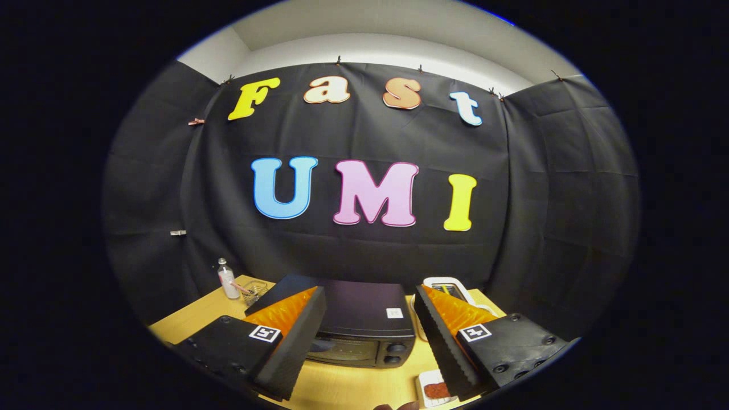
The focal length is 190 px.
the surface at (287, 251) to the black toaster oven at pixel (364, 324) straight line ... 630 mm
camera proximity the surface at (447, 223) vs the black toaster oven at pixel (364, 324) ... the black toaster oven at pixel (364, 324)
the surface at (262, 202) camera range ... 759 mm
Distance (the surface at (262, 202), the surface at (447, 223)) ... 868 mm
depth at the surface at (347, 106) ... 752 mm
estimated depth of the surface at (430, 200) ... 809 mm
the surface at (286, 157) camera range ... 753 mm
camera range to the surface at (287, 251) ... 784 mm
